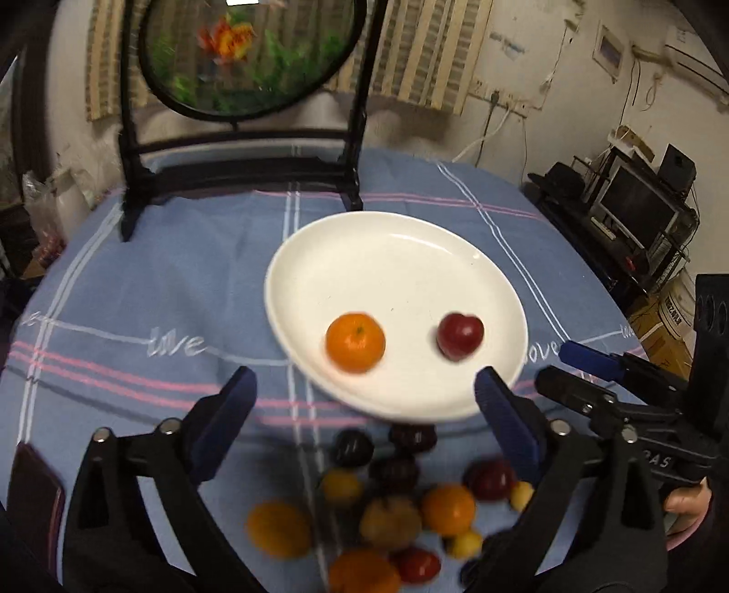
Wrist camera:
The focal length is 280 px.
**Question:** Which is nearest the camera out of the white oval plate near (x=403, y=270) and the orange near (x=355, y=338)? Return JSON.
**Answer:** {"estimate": "orange"}

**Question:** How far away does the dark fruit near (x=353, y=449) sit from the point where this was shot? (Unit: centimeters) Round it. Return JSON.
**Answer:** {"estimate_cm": 16}

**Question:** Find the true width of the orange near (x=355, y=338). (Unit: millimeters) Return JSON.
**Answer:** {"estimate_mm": 44}

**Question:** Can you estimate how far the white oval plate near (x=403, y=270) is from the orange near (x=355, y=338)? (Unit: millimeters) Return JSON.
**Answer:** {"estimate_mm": 137}

